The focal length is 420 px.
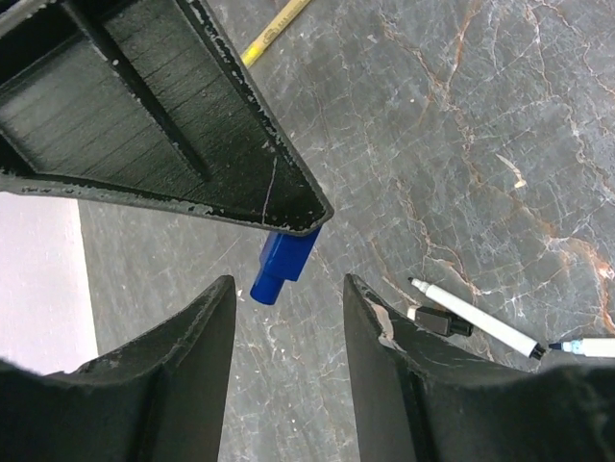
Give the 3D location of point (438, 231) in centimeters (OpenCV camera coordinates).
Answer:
(8.3, 0.0, 26.7)

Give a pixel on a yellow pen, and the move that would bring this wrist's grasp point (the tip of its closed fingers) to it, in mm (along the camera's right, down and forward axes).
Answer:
(276, 32), offset (-20, -186, 199)

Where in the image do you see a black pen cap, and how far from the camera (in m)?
(440, 321), 0.256 m

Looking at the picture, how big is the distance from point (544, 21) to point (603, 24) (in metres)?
0.03

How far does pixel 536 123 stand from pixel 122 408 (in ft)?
0.81

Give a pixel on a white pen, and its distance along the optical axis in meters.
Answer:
(476, 319), 0.247 meters

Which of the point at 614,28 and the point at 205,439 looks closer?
the point at 205,439

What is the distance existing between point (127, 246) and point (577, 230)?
0.51m

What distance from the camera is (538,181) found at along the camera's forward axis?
0.754ft

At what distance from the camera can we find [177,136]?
102 mm

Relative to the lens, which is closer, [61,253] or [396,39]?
[396,39]

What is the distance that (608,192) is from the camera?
0.21 metres

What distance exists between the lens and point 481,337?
25.2cm

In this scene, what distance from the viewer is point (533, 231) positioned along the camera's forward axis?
232 mm

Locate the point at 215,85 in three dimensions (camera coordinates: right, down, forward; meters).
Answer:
(-0.022, -0.036, 0.101)

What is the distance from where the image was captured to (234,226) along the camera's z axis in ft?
1.31

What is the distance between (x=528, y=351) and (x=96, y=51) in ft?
0.79

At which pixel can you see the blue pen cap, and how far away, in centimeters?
(283, 266), 12.7 centimeters

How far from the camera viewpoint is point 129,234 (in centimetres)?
54.4

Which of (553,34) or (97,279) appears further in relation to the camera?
(97,279)

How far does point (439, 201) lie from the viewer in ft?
0.88
